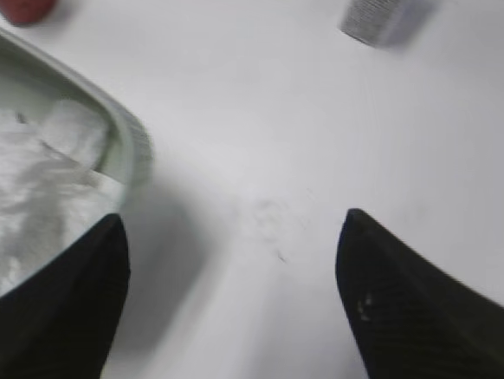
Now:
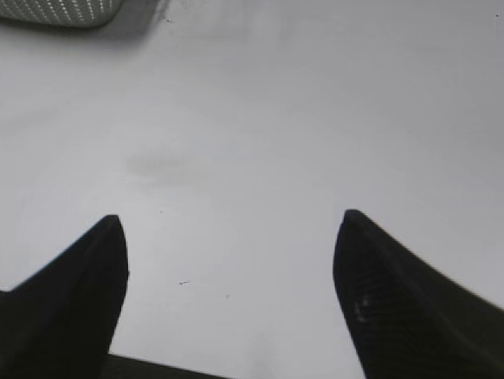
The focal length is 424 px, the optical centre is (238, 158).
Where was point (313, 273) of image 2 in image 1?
out of view
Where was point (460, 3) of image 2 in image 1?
out of view
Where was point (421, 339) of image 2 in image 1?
on the gripper
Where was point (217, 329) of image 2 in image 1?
out of view
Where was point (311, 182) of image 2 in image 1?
out of view
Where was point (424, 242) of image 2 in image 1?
out of view
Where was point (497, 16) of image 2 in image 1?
out of view
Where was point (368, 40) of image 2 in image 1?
out of view
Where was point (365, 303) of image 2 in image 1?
on the gripper
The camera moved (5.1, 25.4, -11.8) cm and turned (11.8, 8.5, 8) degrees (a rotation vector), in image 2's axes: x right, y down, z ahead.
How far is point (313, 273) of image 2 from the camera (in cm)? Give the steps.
Match in image 1: out of view, so can't triangulate
Estimated depth ≈ 29.2 cm
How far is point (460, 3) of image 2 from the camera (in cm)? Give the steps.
Match in image 1: out of view, so can't triangulate
Estimated depth ≈ 42.2 cm
